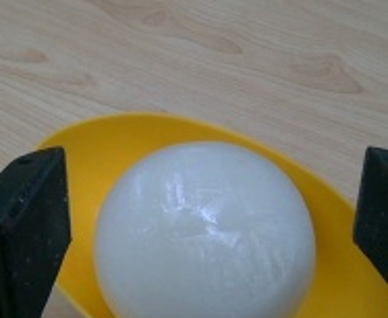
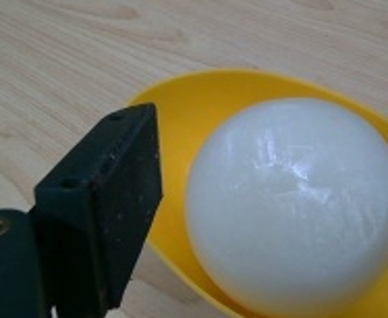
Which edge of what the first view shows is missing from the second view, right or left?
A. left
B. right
B
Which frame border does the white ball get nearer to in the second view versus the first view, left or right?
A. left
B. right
B
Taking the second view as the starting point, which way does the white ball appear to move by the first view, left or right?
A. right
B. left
B
